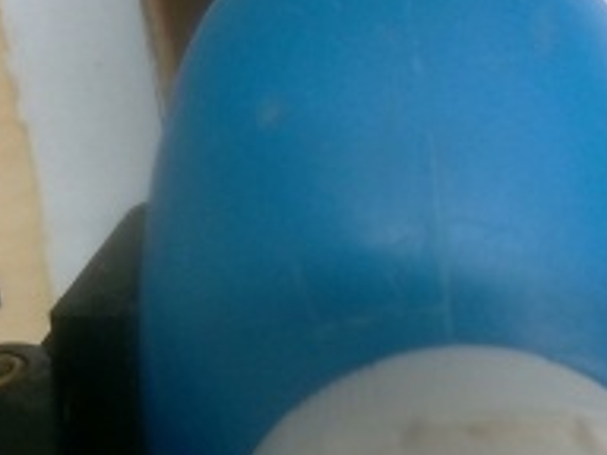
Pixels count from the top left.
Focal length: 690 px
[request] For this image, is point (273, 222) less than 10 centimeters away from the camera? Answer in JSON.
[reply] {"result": true}
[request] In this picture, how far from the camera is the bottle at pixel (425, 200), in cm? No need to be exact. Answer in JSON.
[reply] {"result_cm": 7}
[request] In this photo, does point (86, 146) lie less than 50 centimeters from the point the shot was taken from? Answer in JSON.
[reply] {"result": true}
